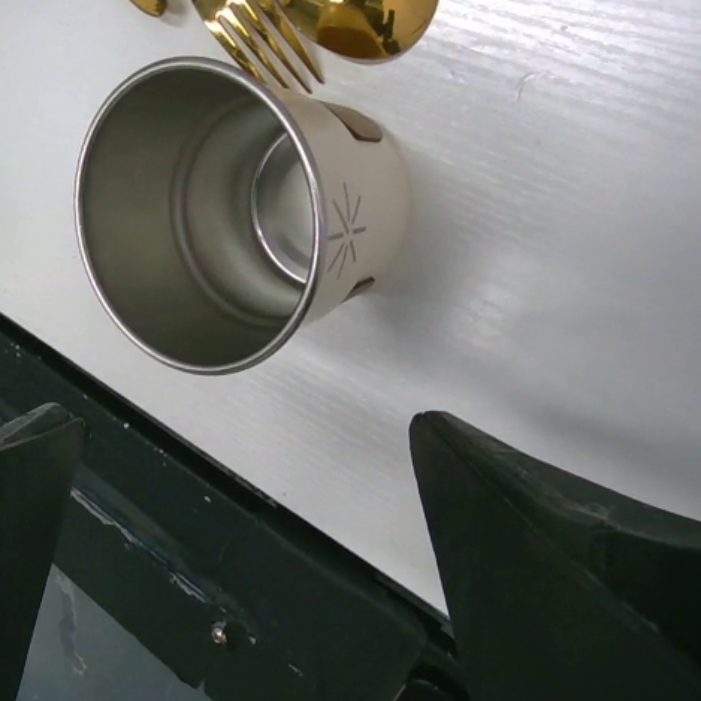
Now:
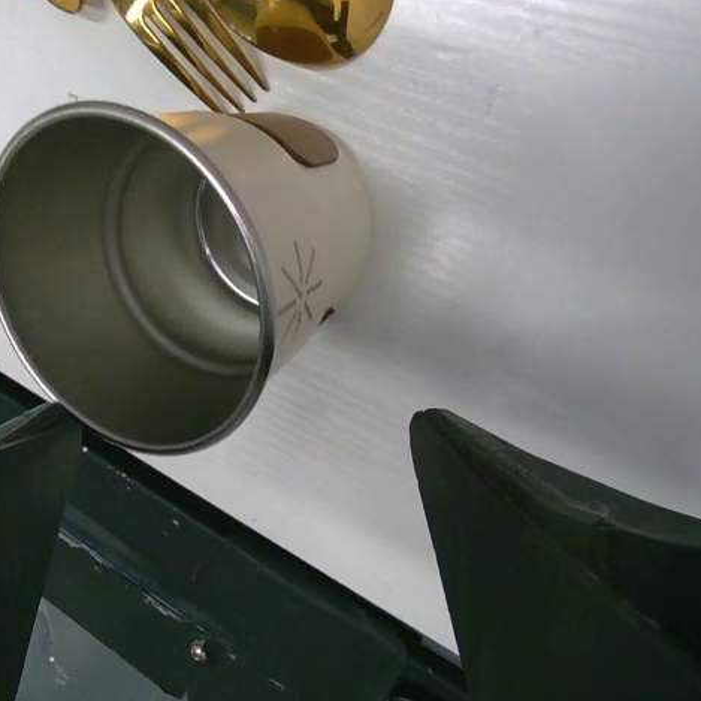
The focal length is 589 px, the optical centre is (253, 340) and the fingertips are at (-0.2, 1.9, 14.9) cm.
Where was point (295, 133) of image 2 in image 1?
[348, 113]
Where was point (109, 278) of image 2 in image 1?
[173, 235]
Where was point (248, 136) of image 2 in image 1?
[313, 106]
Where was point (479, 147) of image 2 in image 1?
[507, 131]
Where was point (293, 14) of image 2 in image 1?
[350, 16]
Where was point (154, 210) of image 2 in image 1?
[217, 181]
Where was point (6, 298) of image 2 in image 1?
[88, 239]
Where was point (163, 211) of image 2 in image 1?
[224, 184]
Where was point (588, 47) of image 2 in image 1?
[609, 40]
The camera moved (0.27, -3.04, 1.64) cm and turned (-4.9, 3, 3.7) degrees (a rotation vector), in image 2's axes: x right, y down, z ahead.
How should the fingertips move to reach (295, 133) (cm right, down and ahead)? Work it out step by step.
Same point in image 1: (348, 113)
Lens distortion: small
Corrected for the turn = (348, 113) rotated by (4.9, -3, -3.7) degrees = (303, 50)
Shift in y = 50 − 133 = -83 px
Pixels from centre = 50 − 340 = -290 px
Depth = (focal length × move down − pixels from centre × move ahead) ÷ shift = (589 × (-3.04) − (-290) × 1.64) ÷ (-83) = (-1790.56 − (-475.6)) ÷ (-83) = -1314.96 ÷ (-83) = 15.8 cm
Right of the camera = (x − centre x) × depth ÷ focal length = (295 − 253) × 15.8 ÷ 589 = 1.1 cm
Down from the camera = (y − centre y) × depth ÷ focal length = (133 − 340) × 15.8 ÷ 589 = -5.6 cm
From the fingertips = (right, down, depth) − fingertips = (1.1, -5.6, 15.8) − (-0.2, 1.9, 14.9) = (1.3, -7.5, 0.9) cm
Between the fingers? no
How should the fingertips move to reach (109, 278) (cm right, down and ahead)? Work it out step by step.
Same point in image 1: (173, 235)
Lens distortion: small
Corrected for the turn = (173, 235) rotated by (4.9, -3, -3.7) degrees = (131, 188)
Shift in y = 188 − 278 = -90 px
Pixels from centre = 188 − 340 = -152 px
Depth = (focal length × move down − pixels from centre × move ahead) ÷ shift = (589 × (-3.04) − (-152) × 1.64) ÷ (-90) = (-1790.56 − (-249.28)) ÷ (-90) = -1541.28 ÷ (-90) = 17.1 cm
Right of the camera = (x − centre x) × depth ÷ focal length = (109 − 253) × 17.1 ÷ 589 = -4.2 cm
Down from the camera = (y − centre y) × depth ÷ focal length = (278 − 340) × 17.1 ÷ 589 = -1.8 cm
From the fingertips = (right, down, depth) − fingertips = (-4.2, -1.8, 17.1) − (-0.2, 1.9, 14.9) = (-4.0, -3.7, 2.2) cm
Between the fingers? no
